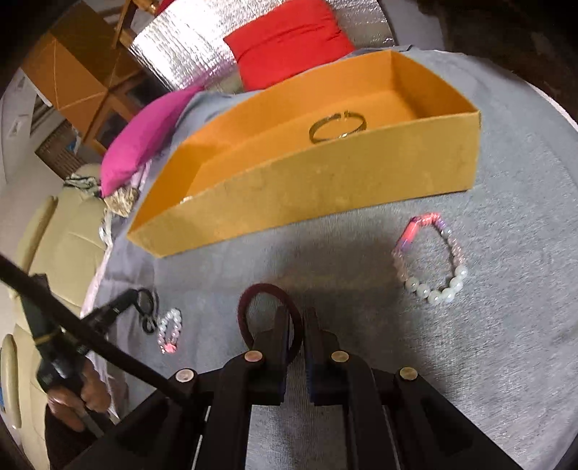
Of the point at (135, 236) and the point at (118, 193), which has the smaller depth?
The point at (135, 236)

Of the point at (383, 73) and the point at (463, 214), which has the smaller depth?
The point at (463, 214)

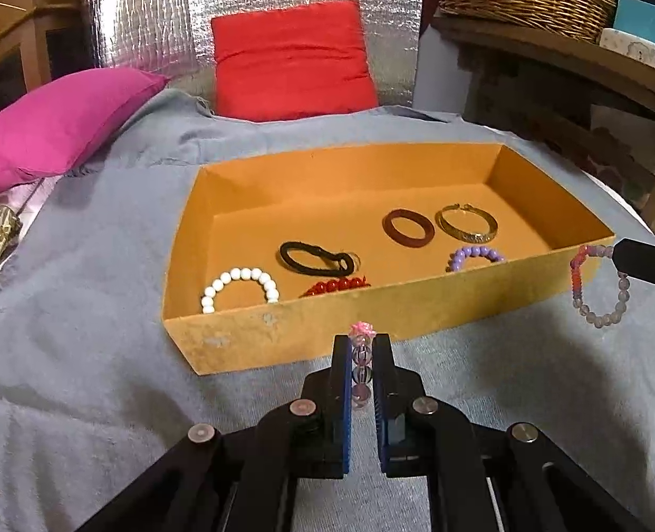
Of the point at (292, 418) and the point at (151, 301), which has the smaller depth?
The point at (292, 418)

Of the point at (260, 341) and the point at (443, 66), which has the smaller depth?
The point at (260, 341)

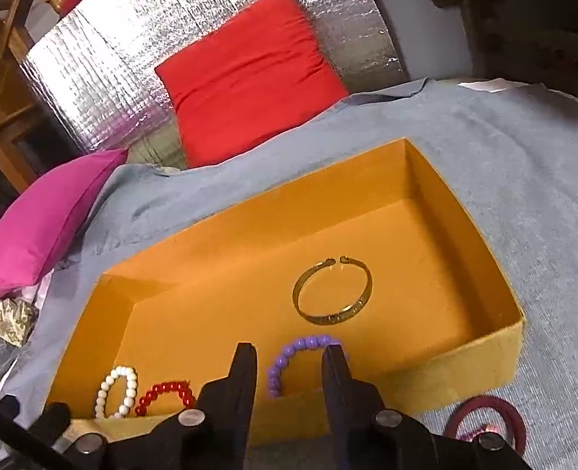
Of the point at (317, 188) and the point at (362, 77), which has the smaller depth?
The point at (317, 188)

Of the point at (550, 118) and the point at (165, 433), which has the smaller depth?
The point at (165, 433)

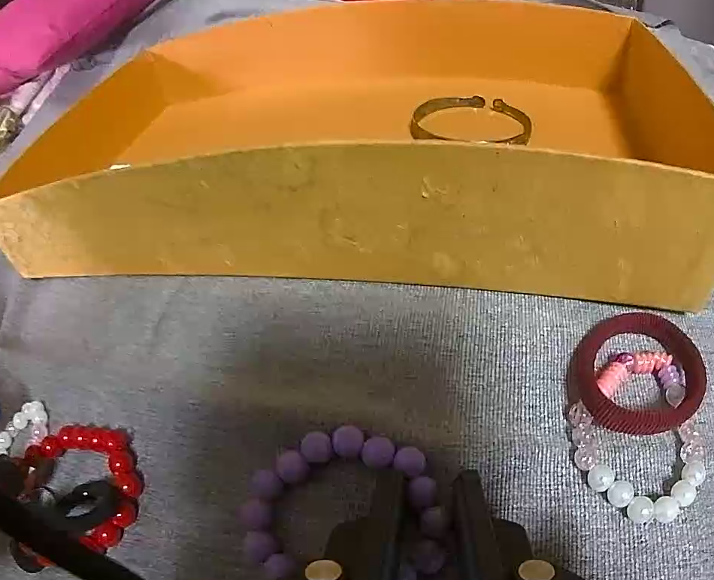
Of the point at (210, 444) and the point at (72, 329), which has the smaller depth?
The point at (210, 444)

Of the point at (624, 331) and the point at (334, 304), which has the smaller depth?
The point at (624, 331)

